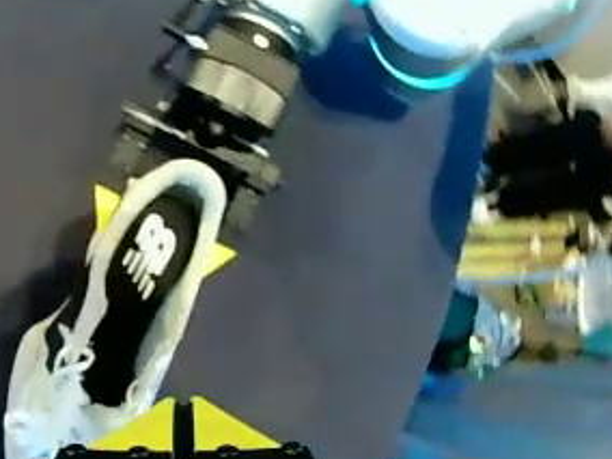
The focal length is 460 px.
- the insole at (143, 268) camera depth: 0.324 m.
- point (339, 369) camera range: 0.443 m.
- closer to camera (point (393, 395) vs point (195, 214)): Point (195, 214).
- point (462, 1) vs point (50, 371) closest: Point (50, 371).
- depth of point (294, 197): 0.443 m.
